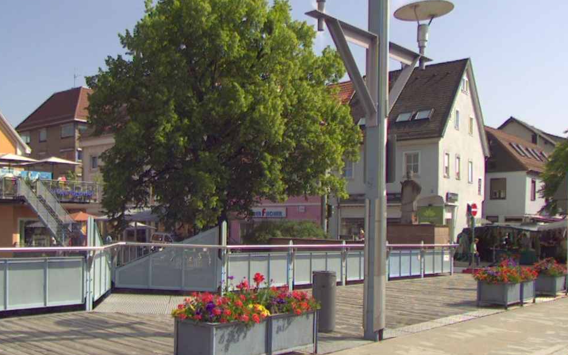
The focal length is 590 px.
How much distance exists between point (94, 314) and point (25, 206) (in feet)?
103

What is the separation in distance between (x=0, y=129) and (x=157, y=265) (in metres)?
41.3

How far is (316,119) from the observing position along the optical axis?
2669 cm

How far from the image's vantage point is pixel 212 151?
962 inches

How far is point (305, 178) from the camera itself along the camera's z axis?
26.5 metres

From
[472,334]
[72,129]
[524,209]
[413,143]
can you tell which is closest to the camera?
[472,334]

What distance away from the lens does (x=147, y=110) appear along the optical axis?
25986 mm

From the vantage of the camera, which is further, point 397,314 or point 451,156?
point 451,156

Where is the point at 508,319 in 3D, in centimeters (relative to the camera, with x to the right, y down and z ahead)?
(347, 219, 1009)

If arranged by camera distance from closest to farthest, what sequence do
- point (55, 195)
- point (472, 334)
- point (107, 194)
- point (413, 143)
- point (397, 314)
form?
point (472, 334) < point (397, 314) < point (107, 194) < point (55, 195) < point (413, 143)

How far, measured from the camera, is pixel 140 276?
11.3 meters

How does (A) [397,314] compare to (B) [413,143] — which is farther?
(B) [413,143]

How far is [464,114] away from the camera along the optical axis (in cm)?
4419

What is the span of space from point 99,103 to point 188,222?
22.4ft

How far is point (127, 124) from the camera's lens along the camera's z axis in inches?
929

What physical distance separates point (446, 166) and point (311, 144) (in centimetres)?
1501

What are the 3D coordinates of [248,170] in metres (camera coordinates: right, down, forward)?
(-1.73, -0.29, 28.61)

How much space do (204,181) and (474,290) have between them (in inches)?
479

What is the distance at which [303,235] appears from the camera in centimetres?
2776

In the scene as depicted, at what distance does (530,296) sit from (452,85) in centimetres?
3144

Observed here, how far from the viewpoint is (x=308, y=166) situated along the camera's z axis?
86.1 ft

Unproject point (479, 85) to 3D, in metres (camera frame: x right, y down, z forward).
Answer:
(13.39, -6.15, 46.09)

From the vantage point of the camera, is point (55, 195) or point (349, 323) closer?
point (349, 323)
